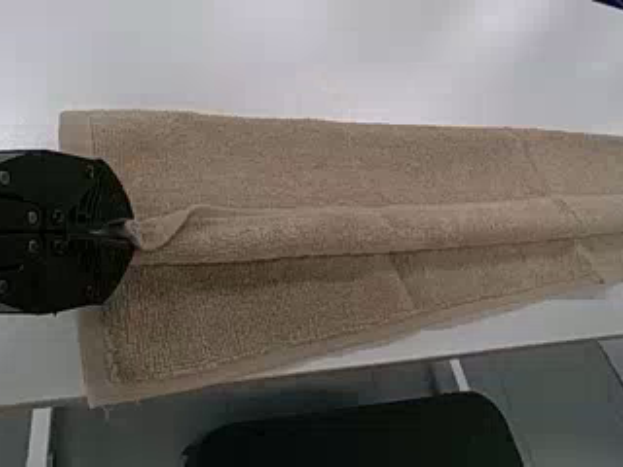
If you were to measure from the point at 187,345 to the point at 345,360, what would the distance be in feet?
0.290

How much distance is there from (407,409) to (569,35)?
65.8 centimetres

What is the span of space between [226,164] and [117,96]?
89mm

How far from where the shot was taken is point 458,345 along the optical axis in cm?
27.8

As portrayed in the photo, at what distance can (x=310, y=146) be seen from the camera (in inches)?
12.34

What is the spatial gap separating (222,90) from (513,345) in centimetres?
27.7

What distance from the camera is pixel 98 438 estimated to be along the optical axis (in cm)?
83.7

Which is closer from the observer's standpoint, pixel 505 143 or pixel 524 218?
pixel 524 218

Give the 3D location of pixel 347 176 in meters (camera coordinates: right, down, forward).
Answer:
(0.026, -0.042, 0.313)

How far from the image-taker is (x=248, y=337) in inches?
8.77

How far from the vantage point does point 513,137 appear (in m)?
0.418

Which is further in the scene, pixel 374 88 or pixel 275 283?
pixel 374 88

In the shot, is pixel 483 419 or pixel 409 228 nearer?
pixel 409 228

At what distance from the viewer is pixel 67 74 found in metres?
0.267

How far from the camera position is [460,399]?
81.0 cm

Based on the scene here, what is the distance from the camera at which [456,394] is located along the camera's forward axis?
2.690ft

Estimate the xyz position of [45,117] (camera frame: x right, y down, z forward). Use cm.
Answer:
(-16.4, -7.1, 24.4)
